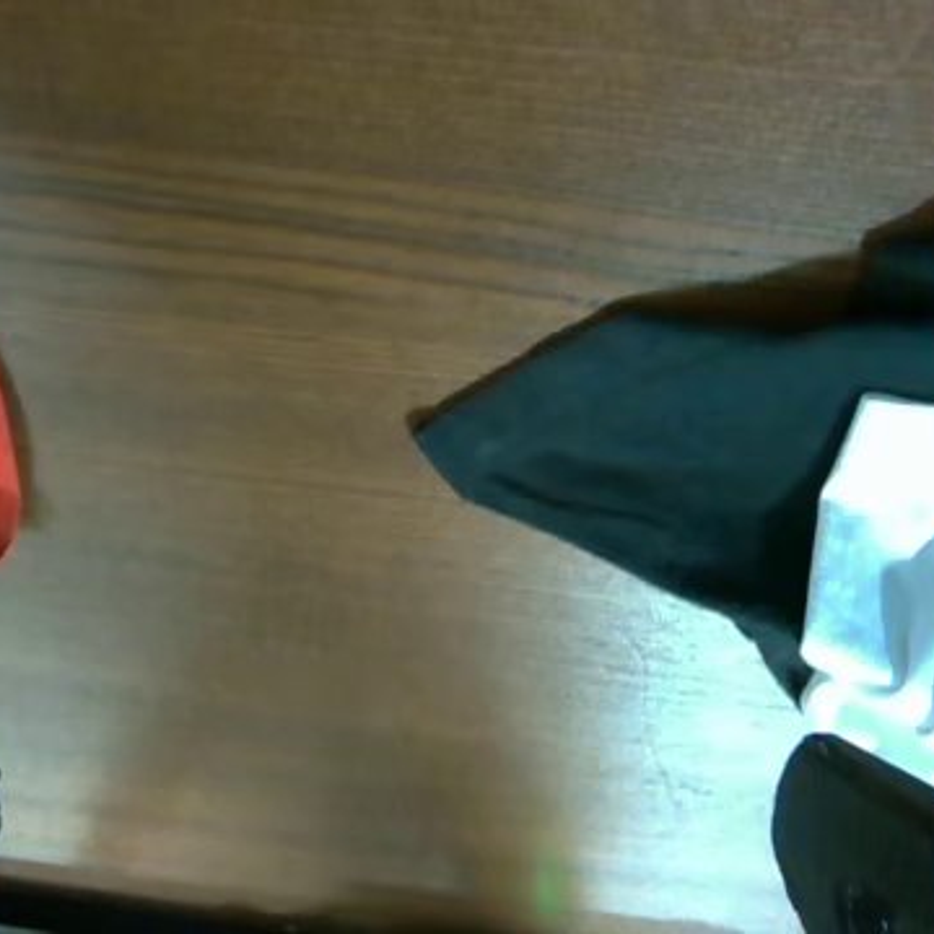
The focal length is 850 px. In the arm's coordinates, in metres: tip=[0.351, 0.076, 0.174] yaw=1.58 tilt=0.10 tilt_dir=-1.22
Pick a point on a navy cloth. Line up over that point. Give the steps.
Navy cloth: at (647, 442)
Going straight down, the gripper lands at: (446, 311)
Error right in the picture ≈ 0.065 m
Error up in the picture ≈ -0.040 m
Picture right, in the arm's axes = (cos(yaw), sin(yaw)) = (cos(1.58), sin(1.58)) = (-0.009, 1.000)
Picture up, in the arm's axes = (-sin(yaw), cos(yaw)) = (-1.000, -0.009)
Move = error right × picture right + error up × picture up = 0.065 × (-0.009, 1.000) + (-0.040) × (-1.000, -0.009) = (0.039, 0.065) m
Goal = tip + move = (0.351, 0.076) + (0.039, 0.065) = (0.390, 0.141) m
Length of the move = √(0.039² + 0.065²) = 0.076 m
Lined up already (within 0.02 m)? 0.076 ≥ 0.02, so no
